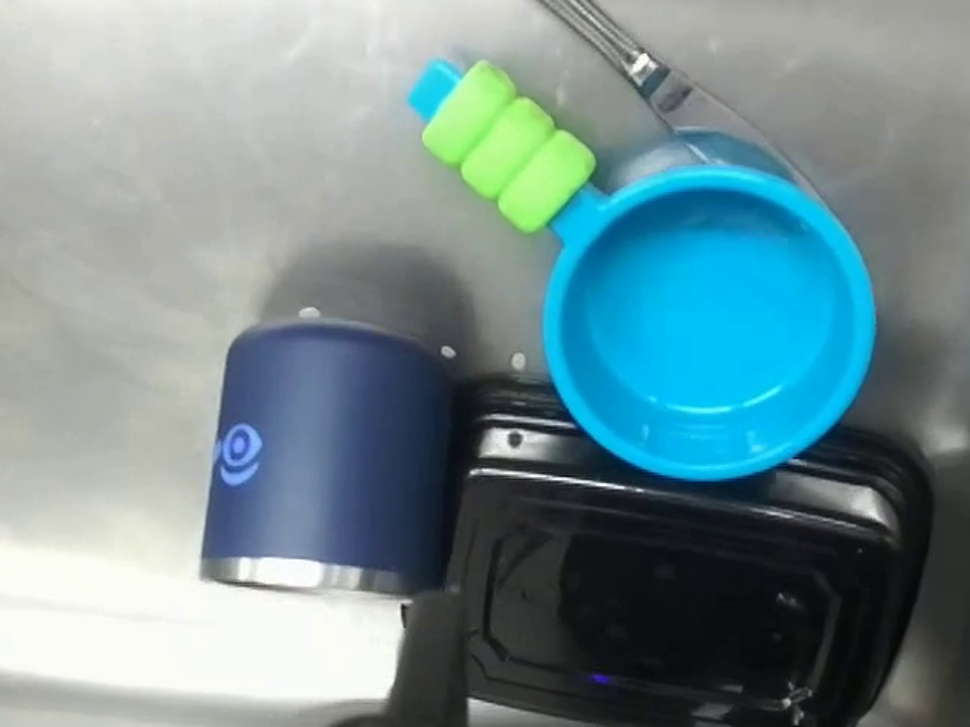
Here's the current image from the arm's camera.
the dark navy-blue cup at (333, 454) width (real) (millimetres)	89
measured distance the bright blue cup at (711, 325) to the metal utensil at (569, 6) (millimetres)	130
